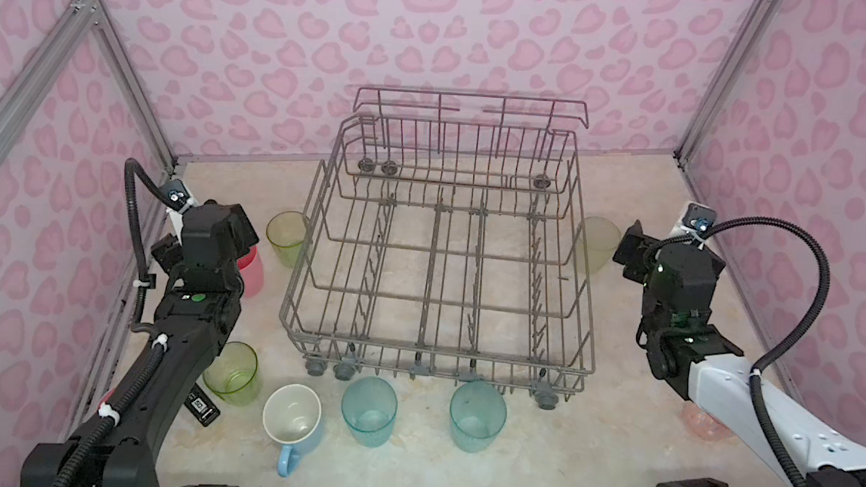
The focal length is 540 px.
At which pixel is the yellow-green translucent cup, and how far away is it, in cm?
(288, 246), 98.0 cm
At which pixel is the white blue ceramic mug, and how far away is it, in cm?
(288, 408), 78.1 cm
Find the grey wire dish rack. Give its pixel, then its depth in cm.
(439, 232), 105.2 cm
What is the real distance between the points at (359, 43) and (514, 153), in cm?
38.2
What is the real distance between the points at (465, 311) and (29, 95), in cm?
74.7
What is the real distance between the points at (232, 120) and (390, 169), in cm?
36.3
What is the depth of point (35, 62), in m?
0.81
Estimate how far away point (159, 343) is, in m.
0.53
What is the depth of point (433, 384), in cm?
89.5
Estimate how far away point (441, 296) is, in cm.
96.9
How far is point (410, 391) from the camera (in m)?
0.89
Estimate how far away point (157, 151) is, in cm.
121.5
